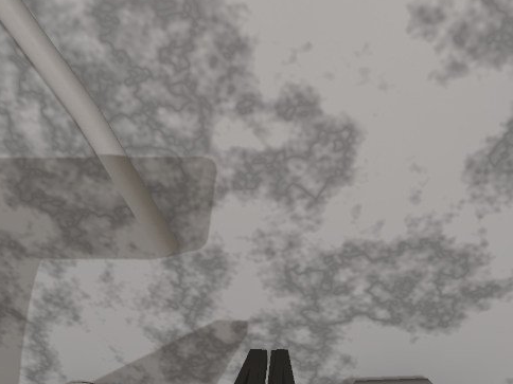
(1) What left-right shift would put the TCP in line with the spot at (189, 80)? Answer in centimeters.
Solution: 2.0 centimetres to the left, roughly.
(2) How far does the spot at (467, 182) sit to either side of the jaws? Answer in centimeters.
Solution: Probably 5.1 centimetres to the right.
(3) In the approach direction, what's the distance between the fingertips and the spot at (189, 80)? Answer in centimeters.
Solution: I'd say 2.6 centimetres.
